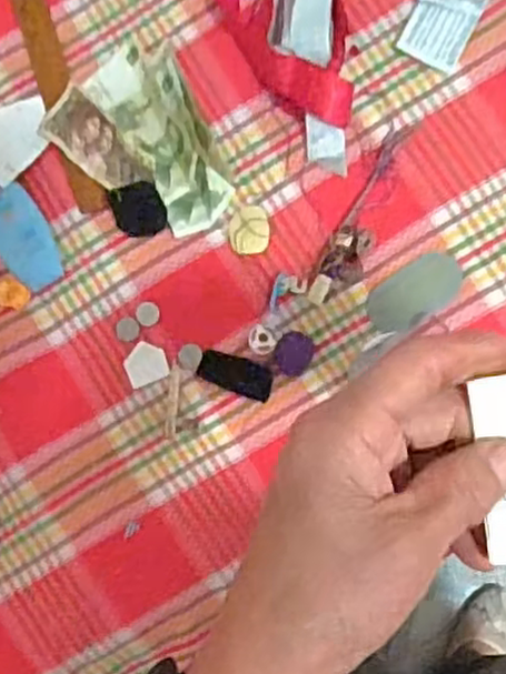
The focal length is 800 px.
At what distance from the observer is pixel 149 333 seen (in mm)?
629

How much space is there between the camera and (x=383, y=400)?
0.26m

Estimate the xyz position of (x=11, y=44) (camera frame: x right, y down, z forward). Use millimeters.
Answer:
(-197, -233, 696)

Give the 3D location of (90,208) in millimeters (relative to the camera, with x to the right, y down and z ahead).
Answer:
(-128, -98, 651)

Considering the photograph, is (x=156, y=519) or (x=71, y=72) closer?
(x=156, y=519)

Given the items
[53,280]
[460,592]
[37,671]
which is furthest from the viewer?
[460,592]

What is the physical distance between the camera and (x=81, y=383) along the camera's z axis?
63.0 cm

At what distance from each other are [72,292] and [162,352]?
89 mm

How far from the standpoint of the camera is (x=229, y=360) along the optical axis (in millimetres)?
612

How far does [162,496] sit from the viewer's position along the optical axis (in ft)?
1.95

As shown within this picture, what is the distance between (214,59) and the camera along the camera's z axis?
0.68 meters

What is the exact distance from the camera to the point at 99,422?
2.005 ft

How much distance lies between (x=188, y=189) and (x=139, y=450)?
20.7 cm

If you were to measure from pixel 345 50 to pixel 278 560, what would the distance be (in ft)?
1.64

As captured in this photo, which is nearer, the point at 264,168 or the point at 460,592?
the point at 264,168

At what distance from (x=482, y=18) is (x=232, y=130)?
205 millimetres

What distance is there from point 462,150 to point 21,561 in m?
0.46

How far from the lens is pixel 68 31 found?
0.69 m

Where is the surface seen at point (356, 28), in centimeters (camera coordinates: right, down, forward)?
(8.0, -23.6, 66.8)

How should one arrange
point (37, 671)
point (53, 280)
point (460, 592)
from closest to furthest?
point (37, 671), point (53, 280), point (460, 592)

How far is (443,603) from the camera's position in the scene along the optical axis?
1160 mm

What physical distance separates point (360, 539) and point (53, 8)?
0.59 metres
